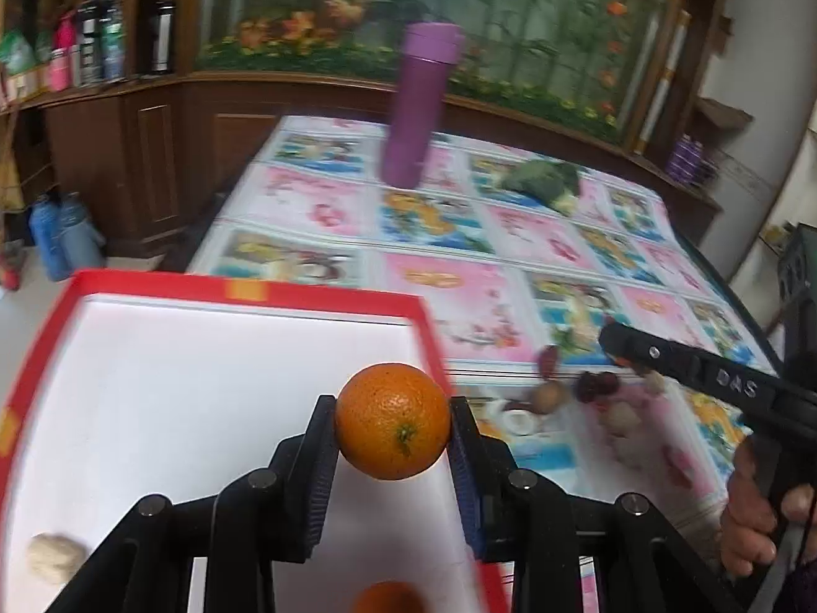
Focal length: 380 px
1. Identify which is larger in the physical world, the orange near [391, 412] or the purple flask.
The purple flask
2. Tell me: is the orange near [391, 412] closer to or farther from the camera than the purple flask?
Closer
3. On the screen, to get to the purple flask, which vertical direction does the orange near [391, 412] need to take?
Up
